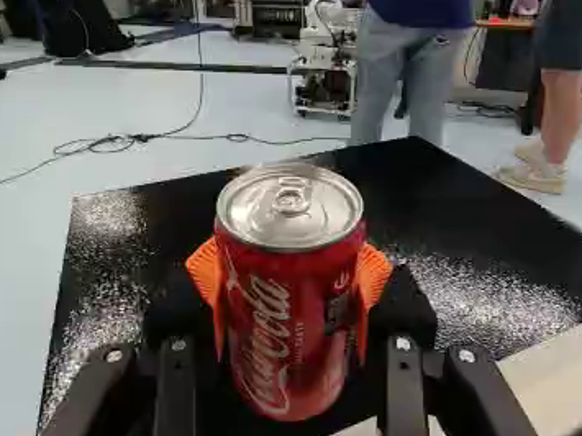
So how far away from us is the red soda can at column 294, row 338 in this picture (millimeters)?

Around 152 mm

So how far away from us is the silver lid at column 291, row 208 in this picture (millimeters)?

Around 144 mm

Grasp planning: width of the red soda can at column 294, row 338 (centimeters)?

Around 4.9 cm

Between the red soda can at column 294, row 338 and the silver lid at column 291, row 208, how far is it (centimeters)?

Around 5.1 cm

